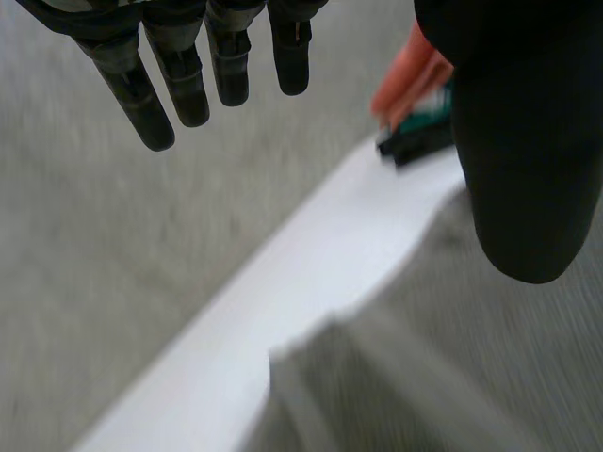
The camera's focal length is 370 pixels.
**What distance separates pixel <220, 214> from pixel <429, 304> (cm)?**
~49.1 cm

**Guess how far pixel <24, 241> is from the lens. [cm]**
~52.2 cm

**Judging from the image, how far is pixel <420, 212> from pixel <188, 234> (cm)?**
~41.4 cm

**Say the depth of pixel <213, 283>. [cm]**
~68.5 cm

